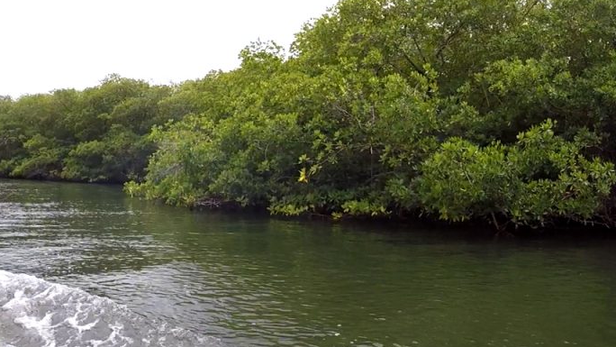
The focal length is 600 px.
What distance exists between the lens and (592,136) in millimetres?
13785

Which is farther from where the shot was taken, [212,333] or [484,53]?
[484,53]

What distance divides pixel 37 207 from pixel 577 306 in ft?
64.3

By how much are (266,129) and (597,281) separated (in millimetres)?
11861

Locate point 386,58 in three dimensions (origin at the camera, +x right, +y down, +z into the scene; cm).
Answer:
(240, -348, 1840)

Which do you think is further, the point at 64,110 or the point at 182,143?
the point at 64,110

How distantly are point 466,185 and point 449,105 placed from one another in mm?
3174

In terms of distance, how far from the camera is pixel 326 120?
18319mm

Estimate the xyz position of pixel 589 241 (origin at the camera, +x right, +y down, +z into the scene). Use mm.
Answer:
(6531, 1562, 13607)

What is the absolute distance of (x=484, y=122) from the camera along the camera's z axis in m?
15.5

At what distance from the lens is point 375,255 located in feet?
37.5

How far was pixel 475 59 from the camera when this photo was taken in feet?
57.2

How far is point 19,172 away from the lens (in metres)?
48.8

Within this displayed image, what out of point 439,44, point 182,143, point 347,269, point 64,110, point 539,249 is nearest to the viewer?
point 347,269

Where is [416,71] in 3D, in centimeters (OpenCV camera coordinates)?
(322, -300, 1789)

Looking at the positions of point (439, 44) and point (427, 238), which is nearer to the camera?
point (427, 238)

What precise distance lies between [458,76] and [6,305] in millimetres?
14144

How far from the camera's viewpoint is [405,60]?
18895 mm

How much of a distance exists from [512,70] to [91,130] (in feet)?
137

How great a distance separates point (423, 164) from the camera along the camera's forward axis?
14.8 m

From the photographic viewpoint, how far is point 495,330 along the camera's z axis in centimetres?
655

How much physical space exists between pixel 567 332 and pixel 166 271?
613cm

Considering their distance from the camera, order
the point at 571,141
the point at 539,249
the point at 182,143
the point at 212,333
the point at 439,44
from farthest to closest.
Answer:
the point at 182,143, the point at 439,44, the point at 571,141, the point at 539,249, the point at 212,333
